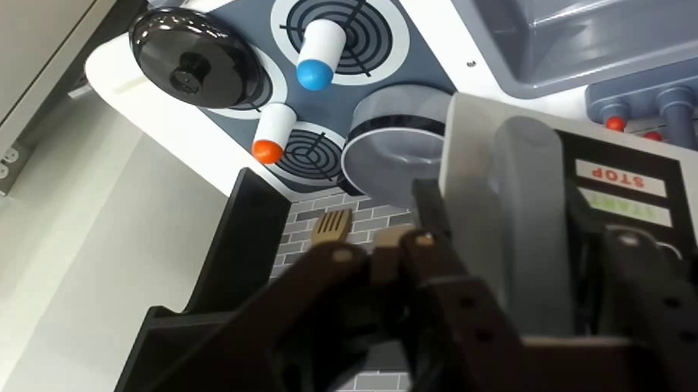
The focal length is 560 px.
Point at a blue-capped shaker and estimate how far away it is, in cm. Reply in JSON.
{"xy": [322, 49], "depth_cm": 45.0}
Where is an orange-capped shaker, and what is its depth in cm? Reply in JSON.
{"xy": [275, 130], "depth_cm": 54.4}
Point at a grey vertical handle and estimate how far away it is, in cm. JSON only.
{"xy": [531, 214], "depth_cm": 15.3}
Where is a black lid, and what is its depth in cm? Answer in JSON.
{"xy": [185, 61], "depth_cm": 50.5}
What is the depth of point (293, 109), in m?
0.565
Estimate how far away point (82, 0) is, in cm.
97.3
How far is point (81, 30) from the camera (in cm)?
95.7
